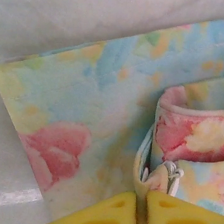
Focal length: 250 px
Operator: Which way and how far, horizontally and vertically, to line the fingers up with the skirt at column 99, row 85 (meters)? Tell me briefly.
Robot: 0.019 meters to the left and 0.035 meters up.
Operator: How far ahead, along the approach direction, is the skirt at column 99, row 85 from the gripper fingers (meters)? Tell me briefly.
Robot: 0.034 meters along the approach axis.
